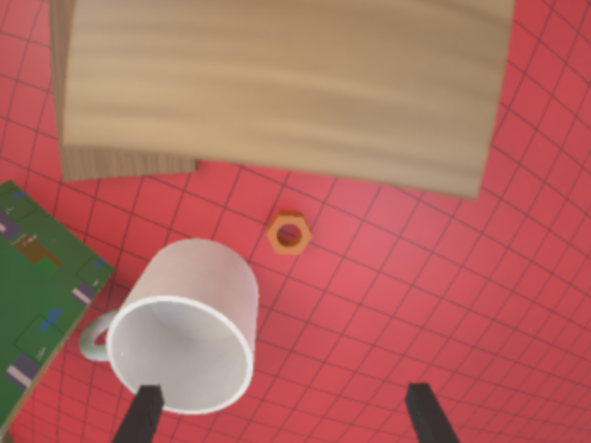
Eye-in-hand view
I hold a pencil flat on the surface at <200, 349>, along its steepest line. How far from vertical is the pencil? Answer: approximately 1 deg
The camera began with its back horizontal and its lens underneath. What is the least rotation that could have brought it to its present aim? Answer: approximately 19 deg
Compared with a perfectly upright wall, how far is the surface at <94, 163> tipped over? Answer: approximately 90 deg
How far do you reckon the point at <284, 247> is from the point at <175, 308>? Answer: approximately 10 centimetres
